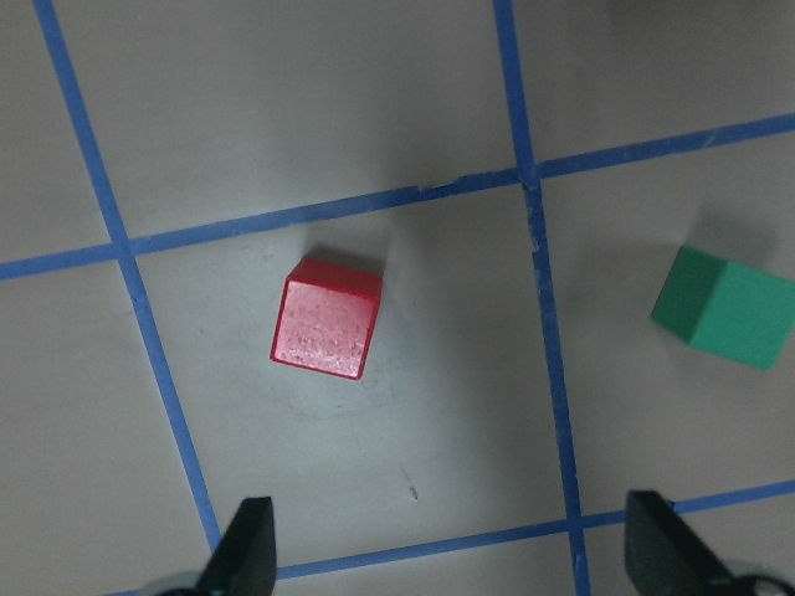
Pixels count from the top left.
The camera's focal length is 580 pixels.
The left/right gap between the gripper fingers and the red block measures 5.0 cm left.
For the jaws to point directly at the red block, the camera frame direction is up.
